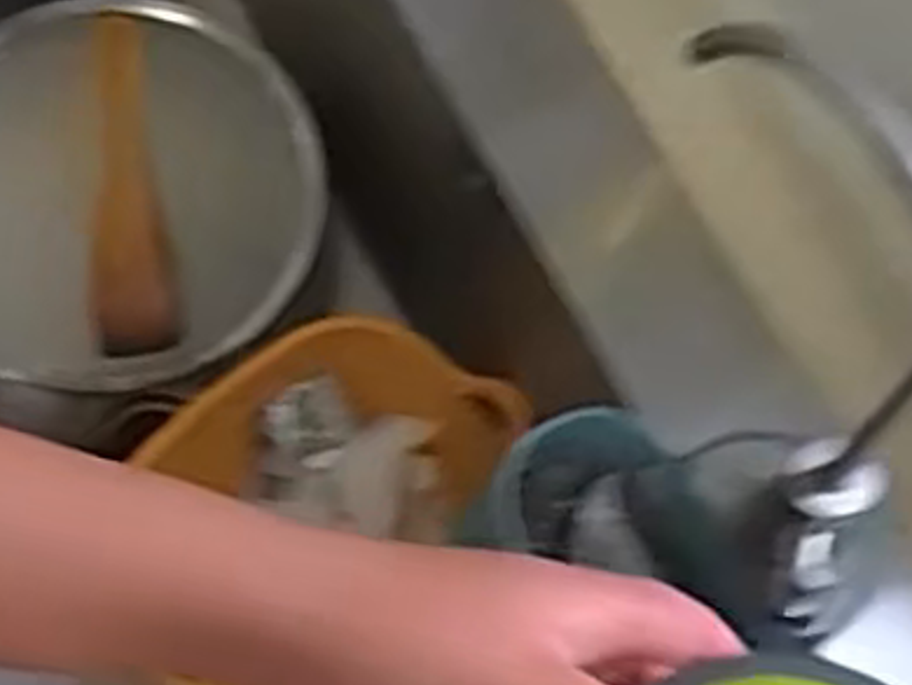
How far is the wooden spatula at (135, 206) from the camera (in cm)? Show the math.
Opposite edges: (105, 13), (144, 358)
Actual size ≈ 18.8 cm
Size in the image = sqrt((144 - 105)^2 + (358 - 13)^2) = 347 px
Focal length ≈ 1590 px
Depth = focal length * actual size / size in the image = 1590 * 18.8 / 347 = 86.1 cm
